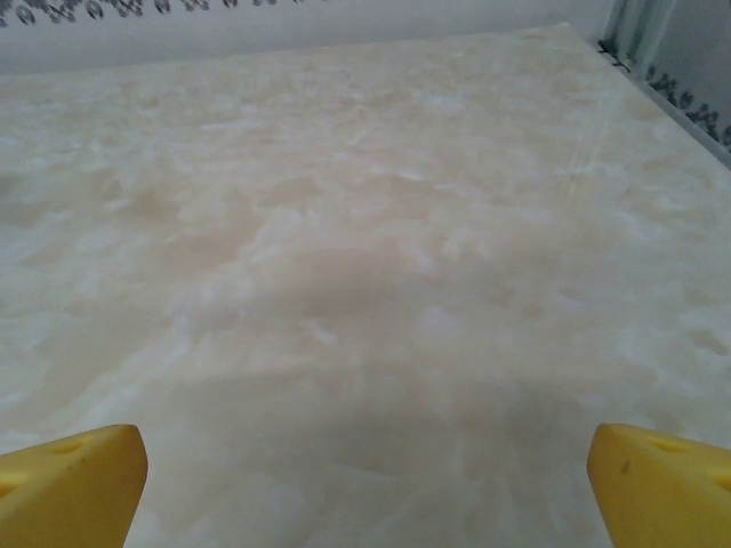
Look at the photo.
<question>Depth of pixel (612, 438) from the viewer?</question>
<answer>87 mm.</answer>
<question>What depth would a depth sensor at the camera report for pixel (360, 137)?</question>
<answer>301 mm.</answer>
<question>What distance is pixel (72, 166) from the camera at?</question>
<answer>296 mm.</answer>
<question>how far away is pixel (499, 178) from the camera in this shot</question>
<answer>262 mm.</answer>
